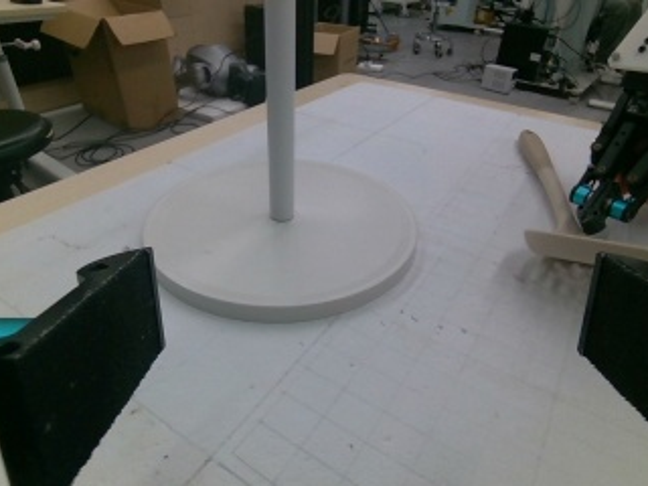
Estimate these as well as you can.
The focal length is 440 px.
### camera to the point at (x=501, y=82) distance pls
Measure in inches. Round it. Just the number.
124

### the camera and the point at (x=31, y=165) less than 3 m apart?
Yes

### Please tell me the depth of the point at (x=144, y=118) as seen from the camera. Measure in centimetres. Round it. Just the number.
212

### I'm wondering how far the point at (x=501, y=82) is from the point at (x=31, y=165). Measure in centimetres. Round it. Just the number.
295

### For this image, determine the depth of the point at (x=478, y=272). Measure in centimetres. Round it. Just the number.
31

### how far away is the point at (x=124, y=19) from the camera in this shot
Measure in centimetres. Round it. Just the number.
186

